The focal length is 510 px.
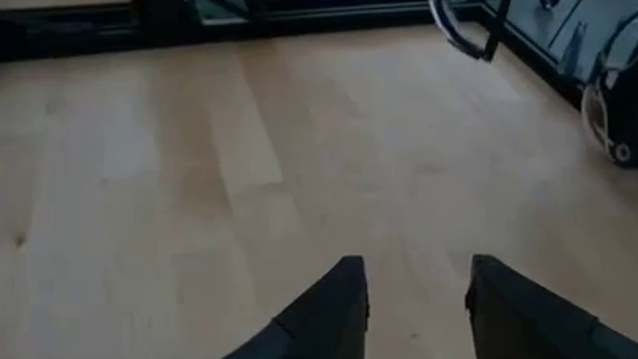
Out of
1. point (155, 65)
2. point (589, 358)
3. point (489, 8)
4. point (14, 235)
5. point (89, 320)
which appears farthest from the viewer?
point (489, 8)

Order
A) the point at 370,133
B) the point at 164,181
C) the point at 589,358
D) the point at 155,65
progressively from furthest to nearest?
the point at 155,65, the point at 370,133, the point at 164,181, the point at 589,358

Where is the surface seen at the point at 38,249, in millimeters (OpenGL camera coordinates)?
(-177, -45, -338)

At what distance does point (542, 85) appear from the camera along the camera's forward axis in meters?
0.517

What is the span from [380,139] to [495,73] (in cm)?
18.4

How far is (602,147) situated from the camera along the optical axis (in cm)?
43.0

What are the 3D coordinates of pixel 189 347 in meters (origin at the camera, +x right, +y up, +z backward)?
(-0.071, -0.093, -0.289)

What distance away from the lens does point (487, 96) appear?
1.631 feet

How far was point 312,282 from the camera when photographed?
324mm

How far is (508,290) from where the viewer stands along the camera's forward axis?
83 mm

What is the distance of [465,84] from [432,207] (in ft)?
0.631

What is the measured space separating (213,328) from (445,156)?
233 mm

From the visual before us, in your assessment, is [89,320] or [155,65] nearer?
[89,320]

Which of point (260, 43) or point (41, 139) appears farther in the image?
point (260, 43)

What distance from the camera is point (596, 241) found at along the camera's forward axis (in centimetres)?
35.5

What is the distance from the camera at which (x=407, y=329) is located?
29.9 cm

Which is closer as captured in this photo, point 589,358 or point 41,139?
point 589,358

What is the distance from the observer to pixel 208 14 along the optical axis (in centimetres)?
55.3

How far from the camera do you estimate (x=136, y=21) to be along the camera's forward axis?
542 mm

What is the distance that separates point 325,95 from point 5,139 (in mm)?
265

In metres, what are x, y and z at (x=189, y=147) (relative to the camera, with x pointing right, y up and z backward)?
(-0.102, 0.026, -0.421)

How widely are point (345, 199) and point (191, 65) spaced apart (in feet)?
0.773

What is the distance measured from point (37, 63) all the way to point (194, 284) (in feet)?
1.049
